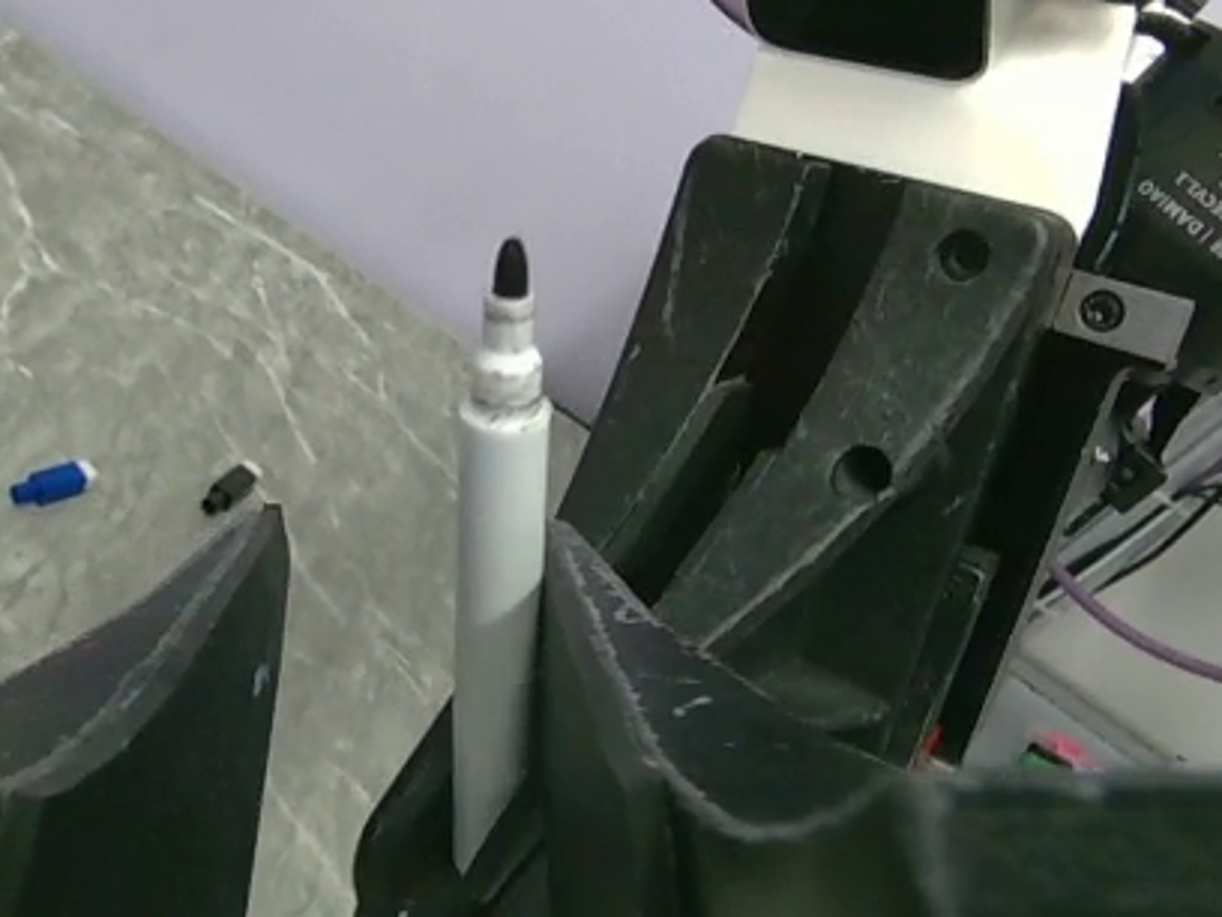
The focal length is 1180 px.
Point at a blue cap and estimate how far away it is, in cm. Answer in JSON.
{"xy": [49, 480], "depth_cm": 52.7}
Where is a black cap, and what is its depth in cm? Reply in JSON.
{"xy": [229, 486], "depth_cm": 58.0}
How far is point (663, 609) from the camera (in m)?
0.152
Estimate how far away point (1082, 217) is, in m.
0.174
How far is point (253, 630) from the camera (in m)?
0.122
